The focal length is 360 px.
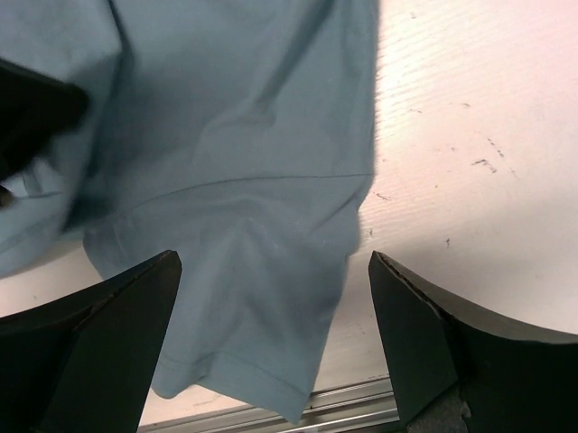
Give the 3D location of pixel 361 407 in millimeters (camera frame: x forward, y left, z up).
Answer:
(261, -54, -138)

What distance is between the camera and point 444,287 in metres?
0.24

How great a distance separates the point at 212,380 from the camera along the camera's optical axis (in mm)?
279

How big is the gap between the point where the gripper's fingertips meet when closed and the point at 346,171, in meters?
0.11

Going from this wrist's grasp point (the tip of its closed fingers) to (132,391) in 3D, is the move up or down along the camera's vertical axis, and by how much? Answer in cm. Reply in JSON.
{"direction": "down", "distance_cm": 3.5}

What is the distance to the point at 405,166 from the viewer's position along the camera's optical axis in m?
0.23

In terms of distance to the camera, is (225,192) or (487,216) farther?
(225,192)

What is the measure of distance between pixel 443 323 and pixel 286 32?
215mm

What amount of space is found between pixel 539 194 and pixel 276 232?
0.17 metres

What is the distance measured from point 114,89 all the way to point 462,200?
0.26 meters

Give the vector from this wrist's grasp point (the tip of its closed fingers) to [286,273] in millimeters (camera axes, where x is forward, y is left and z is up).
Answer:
(106, -4, -21)

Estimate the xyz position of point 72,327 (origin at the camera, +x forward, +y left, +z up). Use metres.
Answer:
(0.076, 0.047, -0.023)

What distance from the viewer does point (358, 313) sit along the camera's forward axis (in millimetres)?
251

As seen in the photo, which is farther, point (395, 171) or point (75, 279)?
point (75, 279)

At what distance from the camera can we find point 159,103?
254 millimetres

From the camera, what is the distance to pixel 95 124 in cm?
26.0

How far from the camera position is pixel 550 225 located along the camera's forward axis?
22.0 centimetres

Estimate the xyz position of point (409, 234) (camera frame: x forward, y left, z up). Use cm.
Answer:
(23.7, -8.1, -0.9)

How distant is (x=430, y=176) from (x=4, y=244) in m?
0.33

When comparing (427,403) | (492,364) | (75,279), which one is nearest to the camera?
(492,364)

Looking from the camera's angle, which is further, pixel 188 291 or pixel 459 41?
pixel 188 291

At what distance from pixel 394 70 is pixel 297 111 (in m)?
0.07

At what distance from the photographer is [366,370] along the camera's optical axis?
0.840 ft

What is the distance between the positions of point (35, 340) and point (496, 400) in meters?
0.09

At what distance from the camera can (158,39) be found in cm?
24.8

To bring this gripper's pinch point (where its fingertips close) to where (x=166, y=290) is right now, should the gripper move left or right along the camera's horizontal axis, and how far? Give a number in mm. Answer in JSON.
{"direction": "left", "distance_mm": 40}

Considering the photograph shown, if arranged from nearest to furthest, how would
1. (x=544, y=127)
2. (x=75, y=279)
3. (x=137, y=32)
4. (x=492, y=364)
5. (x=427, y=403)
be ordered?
(x=492, y=364) → (x=427, y=403) → (x=544, y=127) → (x=137, y=32) → (x=75, y=279)
